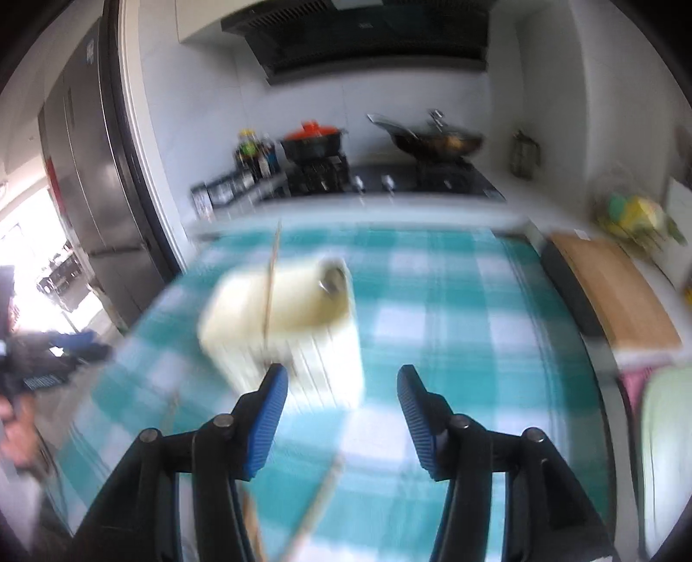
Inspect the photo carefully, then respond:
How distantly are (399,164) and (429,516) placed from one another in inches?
42.38

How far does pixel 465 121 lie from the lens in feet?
2.73

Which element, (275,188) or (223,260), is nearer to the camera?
(223,260)

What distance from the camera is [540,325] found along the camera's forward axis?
13.30 inches

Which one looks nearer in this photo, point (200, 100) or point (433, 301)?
point (433, 301)

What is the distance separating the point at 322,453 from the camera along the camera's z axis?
258 millimetres

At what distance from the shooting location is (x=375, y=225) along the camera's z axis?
0.64 meters

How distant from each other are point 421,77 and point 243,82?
808mm

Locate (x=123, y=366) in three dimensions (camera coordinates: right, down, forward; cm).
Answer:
(-43.6, 13.5, 38.5)

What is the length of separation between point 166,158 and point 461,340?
95.3 cm

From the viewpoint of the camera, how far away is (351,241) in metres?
0.61

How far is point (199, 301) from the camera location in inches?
20.25

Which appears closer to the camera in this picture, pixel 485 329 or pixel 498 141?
pixel 485 329

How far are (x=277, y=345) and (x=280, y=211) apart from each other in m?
0.56

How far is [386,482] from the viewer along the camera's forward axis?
22.3 centimetres

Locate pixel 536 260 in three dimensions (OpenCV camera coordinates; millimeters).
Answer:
(432, -86, 467)

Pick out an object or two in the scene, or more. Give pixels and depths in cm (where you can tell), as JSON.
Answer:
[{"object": "wooden board", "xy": [614, 290]}, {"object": "holder", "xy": [286, 320], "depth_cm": 34.2}]

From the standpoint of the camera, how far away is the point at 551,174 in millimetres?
630
